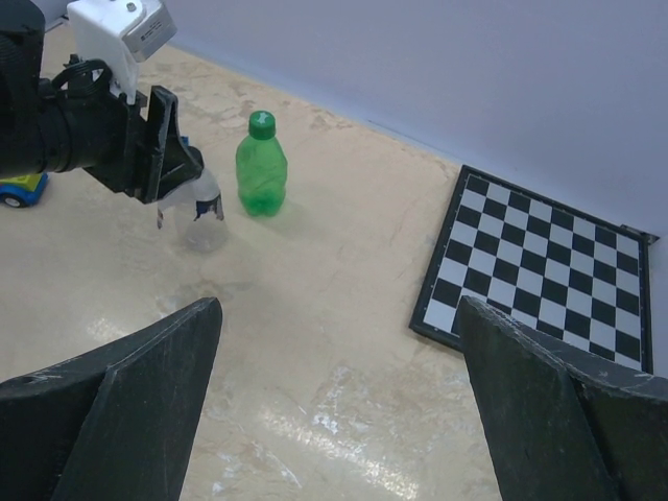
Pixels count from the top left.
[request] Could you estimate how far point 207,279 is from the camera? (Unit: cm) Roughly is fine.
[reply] Depth: 52 centimeters.
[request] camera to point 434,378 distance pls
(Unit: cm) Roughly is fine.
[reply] It's roughly 50 centimeters from the lens.
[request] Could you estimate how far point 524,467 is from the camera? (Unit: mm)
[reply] Depth: 97 millimeters.
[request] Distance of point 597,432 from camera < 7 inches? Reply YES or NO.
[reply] YES.
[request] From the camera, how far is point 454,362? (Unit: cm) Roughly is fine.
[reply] About 51 centimeters from the camera.
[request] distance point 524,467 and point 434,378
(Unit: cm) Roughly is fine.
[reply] Roughly 42 centimeters in a straight line.
